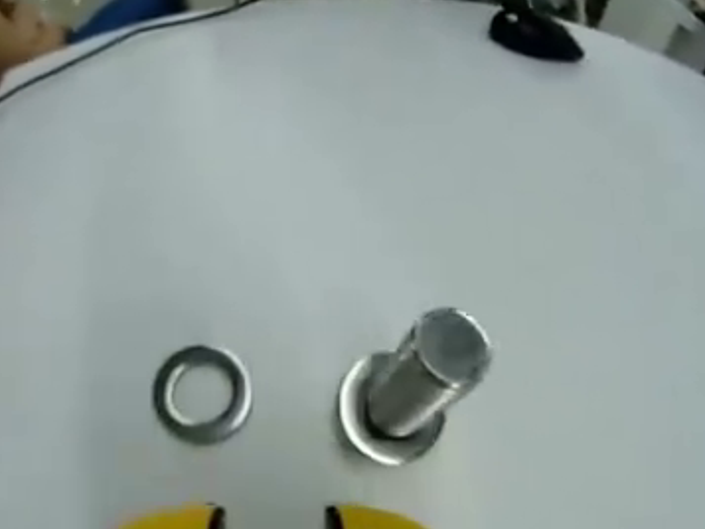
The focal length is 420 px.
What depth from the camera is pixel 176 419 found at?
0.416 feet

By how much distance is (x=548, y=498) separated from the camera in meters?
0.130

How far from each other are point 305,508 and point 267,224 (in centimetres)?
11.6

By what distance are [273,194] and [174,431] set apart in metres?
0.112

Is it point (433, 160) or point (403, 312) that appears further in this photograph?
point (433, 160)

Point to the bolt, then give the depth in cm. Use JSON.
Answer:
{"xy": [411, 379], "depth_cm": 8.9}

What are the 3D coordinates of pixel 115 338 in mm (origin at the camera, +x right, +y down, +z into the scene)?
(-90, 27, 140)

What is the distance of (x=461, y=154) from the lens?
22.2 centimetres

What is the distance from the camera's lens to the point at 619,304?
0.606 ft

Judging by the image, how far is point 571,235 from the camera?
203 millimetres

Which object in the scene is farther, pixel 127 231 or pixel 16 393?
pixel 127 231

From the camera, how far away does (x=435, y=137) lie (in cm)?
22.7

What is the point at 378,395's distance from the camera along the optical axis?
0.114 metres

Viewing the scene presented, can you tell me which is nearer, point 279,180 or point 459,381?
point 459,381

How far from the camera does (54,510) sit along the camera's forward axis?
3.92 inches

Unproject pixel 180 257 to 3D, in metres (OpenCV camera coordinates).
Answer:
(-0.071, -0.004, 0.164)

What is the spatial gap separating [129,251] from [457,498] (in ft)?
0.538

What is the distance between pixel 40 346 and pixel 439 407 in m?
0.151
